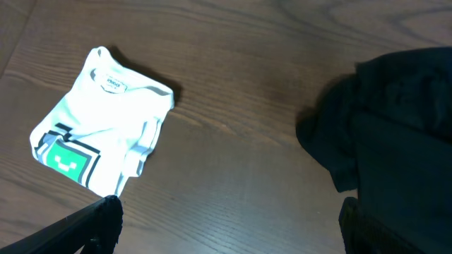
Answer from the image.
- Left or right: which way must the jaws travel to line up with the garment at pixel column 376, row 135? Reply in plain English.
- Relative to the gripper, the garment at pixel column 376, row 135 is on the right.
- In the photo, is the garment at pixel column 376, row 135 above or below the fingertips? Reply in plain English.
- The garment at pixel column 376, row 135 appears above the fingertips in the photo.
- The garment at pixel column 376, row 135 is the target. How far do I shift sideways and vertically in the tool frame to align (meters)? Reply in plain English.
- In gripper coordinates, pointing the fingers straight at the garment at pixel column 376, row 135 calls for a shift of 0.218 meters right and 0.085 meters down.
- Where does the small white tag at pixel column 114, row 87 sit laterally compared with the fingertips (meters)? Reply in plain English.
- The left/right gap between the gripper fingers and the small white tag at pixel column 114, row 87 measures 0.187 meters left.
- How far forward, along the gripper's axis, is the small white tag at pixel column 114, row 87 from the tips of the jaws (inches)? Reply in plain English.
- The fingertips would draw level with the small white tag at pixel column 114, row 87 after a forward move of 11.6 inches.
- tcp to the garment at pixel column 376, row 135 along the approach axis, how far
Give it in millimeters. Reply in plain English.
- The garment at pixel column 376, row 135 lies ahead of the gripper tips, along the gripper axis, by 225 millimeters.
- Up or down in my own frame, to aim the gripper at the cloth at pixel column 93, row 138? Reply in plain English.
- In the gripper frame, pointing straight at the cloth at pixel column 93, row 138 requires the gripper to move down.
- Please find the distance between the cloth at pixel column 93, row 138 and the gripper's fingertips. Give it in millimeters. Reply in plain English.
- From the fingertips, the distance to the cloth at pixel column 93, row 138 comes to 346 millimeters.
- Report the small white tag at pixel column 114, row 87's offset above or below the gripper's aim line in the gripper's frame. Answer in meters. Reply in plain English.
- The gripper's vertical error to the small white tag at pixel column 114, row 87, expressed in its own frame, is 0.034 meters down.
